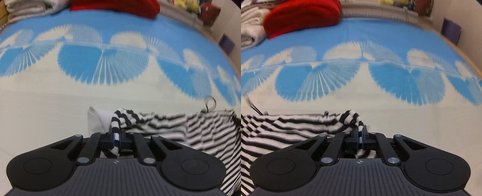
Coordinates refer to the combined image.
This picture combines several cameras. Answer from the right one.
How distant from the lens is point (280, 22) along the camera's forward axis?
46.3 centimetres

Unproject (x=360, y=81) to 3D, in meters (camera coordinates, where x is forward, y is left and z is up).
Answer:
(0.275, 0.003, 0.048)

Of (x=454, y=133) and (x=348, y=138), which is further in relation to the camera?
(x=454, y=133)

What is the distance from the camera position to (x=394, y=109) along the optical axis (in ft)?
0.751

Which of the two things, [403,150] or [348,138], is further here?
[348,138]

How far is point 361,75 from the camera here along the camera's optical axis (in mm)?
290

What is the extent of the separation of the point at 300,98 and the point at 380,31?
1.826 ft

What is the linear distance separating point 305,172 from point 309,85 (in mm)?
253

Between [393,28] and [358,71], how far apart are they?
1.805 feet

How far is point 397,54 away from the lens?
38.0 centimetres

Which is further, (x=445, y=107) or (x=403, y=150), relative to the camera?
(x=445, y=107)

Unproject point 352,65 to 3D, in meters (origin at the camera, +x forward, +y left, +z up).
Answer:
(0.316, 0.027, 0.103)

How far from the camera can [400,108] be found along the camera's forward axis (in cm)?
23.0

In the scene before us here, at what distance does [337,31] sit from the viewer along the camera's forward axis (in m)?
0.524

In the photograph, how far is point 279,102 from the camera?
0.219 meters

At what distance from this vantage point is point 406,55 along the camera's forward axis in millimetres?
381

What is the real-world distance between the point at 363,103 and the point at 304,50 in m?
0.356

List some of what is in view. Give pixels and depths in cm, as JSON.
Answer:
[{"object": "red garment", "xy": [301, 16], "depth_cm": 47.9}]
